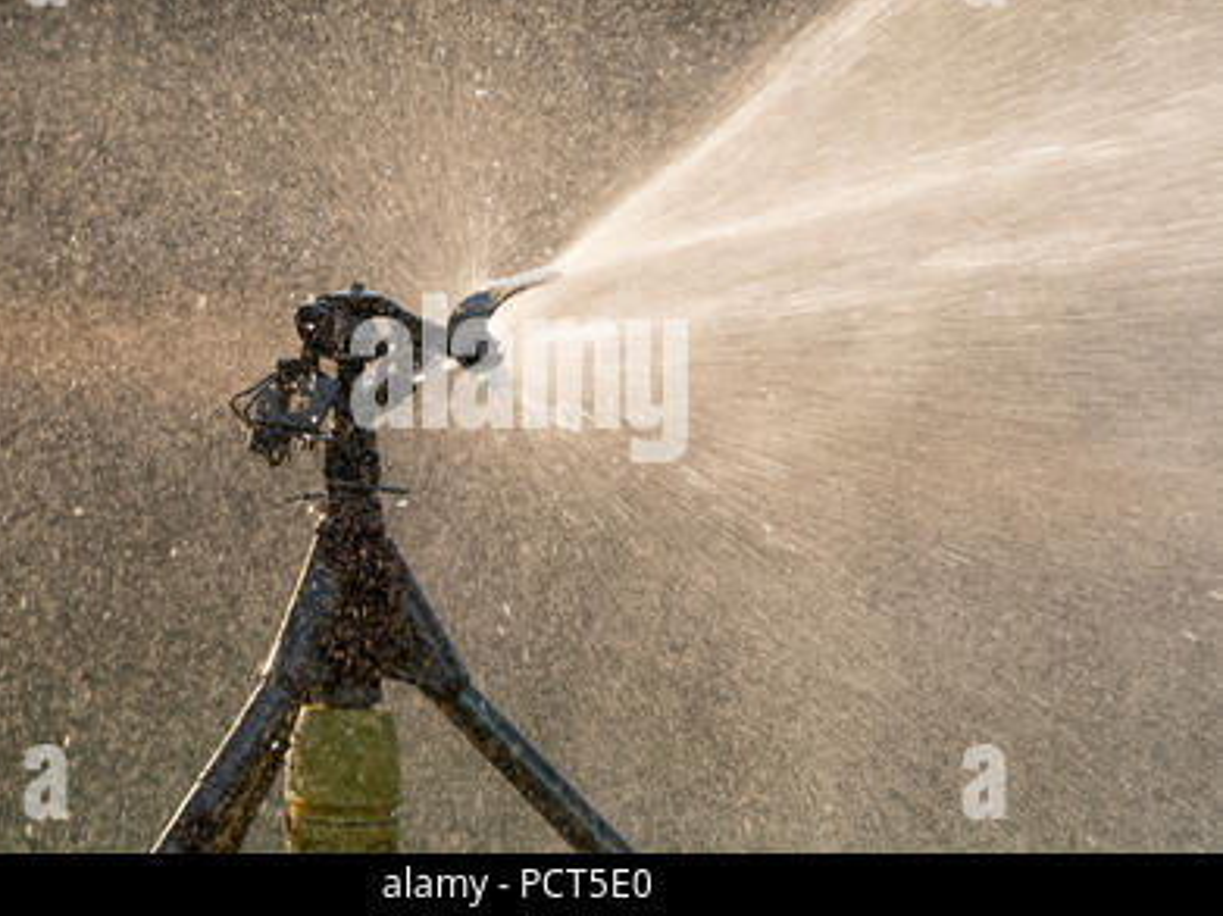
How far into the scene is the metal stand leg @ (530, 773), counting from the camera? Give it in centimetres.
129.3 cm.

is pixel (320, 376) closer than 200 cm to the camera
Yes.

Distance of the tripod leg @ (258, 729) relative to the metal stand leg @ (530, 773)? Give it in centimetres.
14.0 cm.

